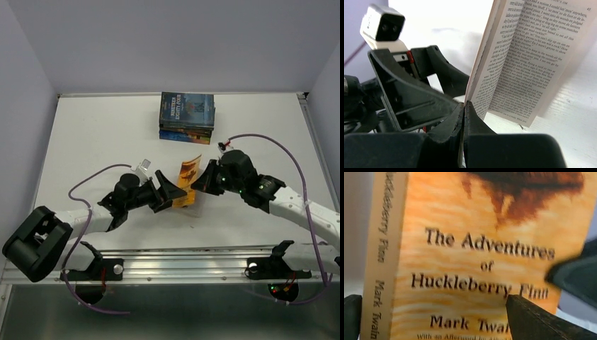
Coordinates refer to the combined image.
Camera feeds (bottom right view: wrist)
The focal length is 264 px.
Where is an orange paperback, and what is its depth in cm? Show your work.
Location: (477, 260)
Opposite edges: (370, 222), (585, 239)
Span in pixels = √((585 - 370)² + (239 - 222)²) = 216 px
True span ≈ 11.6 cm
Distance from the camera = focal length · true span / span in pixels = 264 · 11.6 / 216 = 14.2 cm
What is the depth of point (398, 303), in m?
0.136
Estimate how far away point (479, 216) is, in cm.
13.7
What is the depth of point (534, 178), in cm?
13.5
